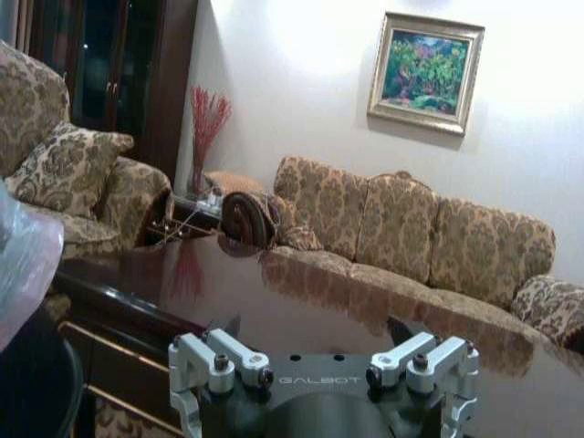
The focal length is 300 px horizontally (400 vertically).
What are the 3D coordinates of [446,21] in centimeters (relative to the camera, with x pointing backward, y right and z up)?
(-242.0, 125.6, 126.0)

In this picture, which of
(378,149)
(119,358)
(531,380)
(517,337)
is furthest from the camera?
(378,149)

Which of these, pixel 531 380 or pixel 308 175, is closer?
pixel 531 380

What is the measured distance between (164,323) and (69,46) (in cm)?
328.2

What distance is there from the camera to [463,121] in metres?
2.43

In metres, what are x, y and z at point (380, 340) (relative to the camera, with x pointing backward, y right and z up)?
(-0.772, 0.224, -0.226)

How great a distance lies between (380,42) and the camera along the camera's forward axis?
2.57 m

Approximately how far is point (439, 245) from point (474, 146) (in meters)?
0.76

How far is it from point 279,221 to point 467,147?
1660mm

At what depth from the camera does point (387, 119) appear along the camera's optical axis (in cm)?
258.9

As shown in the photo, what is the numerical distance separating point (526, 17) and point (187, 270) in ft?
9.49

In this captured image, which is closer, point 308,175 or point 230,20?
point 308,175

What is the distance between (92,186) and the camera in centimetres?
139.3

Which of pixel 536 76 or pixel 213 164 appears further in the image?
pixel 213 164

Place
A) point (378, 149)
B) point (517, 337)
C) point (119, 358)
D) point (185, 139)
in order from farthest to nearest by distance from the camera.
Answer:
point (185, 139)
point (378, 149)
point (517, 337)
point (119, 358)

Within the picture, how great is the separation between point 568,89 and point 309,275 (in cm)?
246.9

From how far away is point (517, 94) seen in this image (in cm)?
234.0

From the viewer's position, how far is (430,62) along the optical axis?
2.48m

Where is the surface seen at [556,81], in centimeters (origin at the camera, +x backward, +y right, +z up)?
(-227.5, 202.8, 83.4)

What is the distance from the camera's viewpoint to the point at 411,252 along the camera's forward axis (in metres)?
2.21

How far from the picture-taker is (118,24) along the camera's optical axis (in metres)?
2.73

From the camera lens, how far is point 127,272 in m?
0.75

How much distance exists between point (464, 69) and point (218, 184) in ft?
6.97
